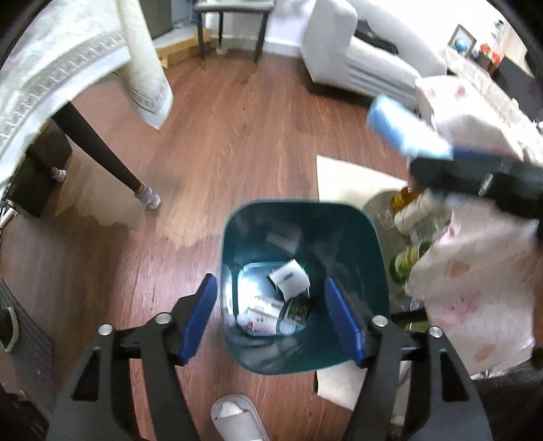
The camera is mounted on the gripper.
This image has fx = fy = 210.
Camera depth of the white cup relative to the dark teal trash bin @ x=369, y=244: farther.
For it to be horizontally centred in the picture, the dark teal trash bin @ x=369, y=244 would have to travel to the left.
